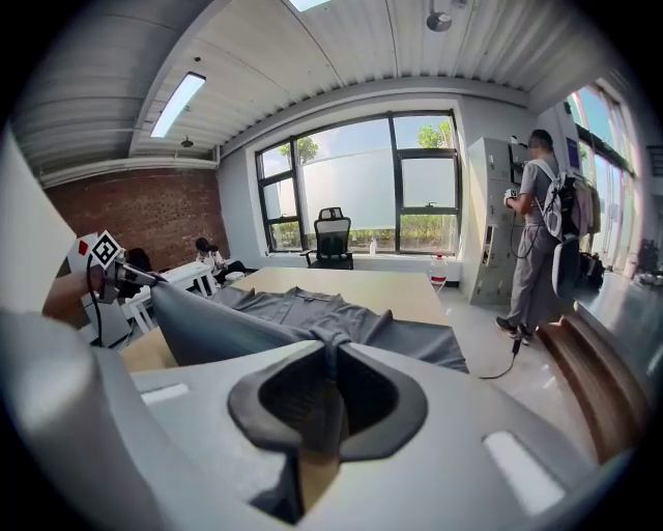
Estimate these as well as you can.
Prompt: Is it more than 0.8m from the camera to the grey short-sleeved shirt @ <295, 309>? Answer "n/a" if you can't see it.
Response: nope

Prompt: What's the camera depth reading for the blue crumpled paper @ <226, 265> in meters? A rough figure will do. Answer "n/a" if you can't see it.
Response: n/a

Prompt: Find a wooden table and give the pixel. Answer "n/a" if you can't see it.
Response: <402, 295>

